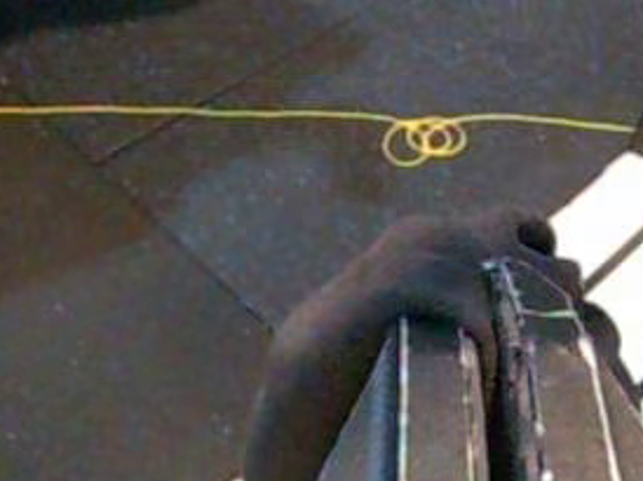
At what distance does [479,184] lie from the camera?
1.150 metres

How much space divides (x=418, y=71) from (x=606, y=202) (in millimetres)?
324

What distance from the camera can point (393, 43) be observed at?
1.323m

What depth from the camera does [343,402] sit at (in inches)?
3.83

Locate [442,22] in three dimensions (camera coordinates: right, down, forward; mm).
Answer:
(173, -313, 1347)

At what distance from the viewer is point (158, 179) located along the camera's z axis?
1189 mm

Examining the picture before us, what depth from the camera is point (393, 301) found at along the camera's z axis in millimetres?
91

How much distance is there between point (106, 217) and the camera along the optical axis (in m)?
1.155

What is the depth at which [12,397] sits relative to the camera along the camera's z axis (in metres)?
1.009

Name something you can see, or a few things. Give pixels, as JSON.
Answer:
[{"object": "yellow cord", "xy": [116, 111]}]

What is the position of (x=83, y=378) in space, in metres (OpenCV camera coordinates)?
(-0.244, 0.142, 1.018)

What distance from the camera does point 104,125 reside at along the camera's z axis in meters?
1.254

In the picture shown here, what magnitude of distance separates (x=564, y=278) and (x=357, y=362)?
2.7cm

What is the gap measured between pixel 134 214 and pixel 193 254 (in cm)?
9.9
